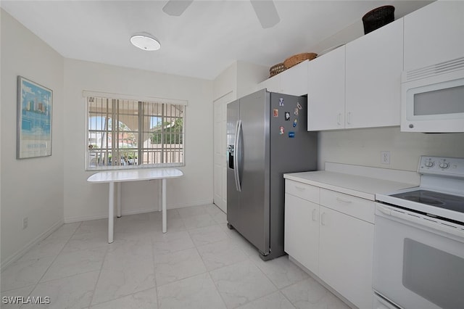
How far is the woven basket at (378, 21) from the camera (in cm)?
160.3
